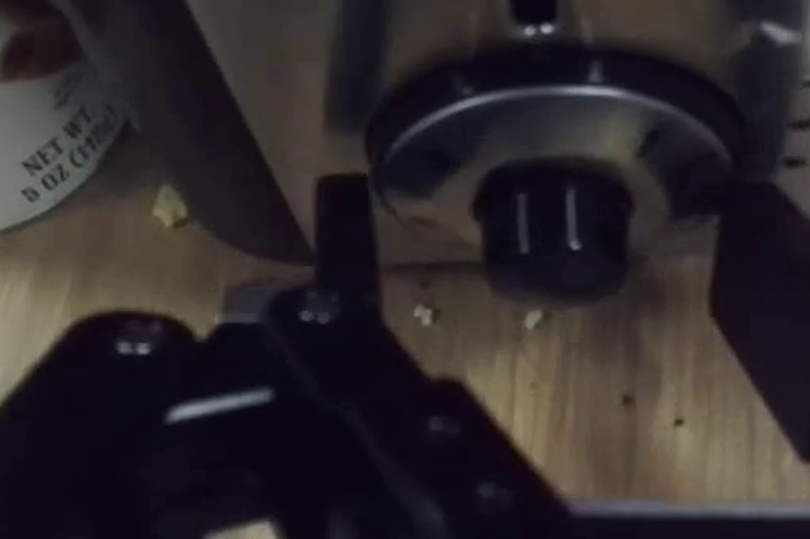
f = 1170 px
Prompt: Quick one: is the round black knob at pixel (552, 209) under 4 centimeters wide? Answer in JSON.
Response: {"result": true}

